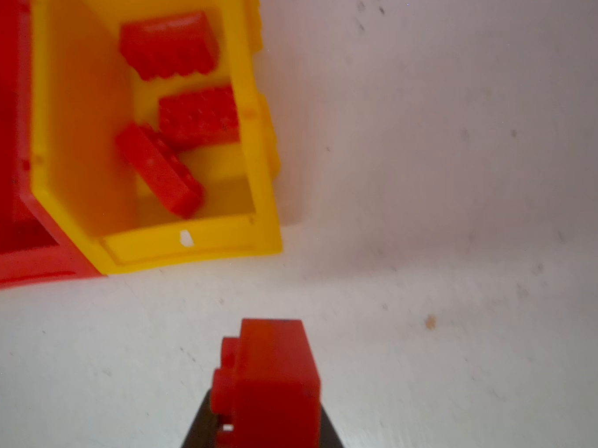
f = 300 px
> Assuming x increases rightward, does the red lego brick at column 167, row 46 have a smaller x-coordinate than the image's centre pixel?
yes
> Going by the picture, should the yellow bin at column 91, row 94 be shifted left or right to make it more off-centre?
left
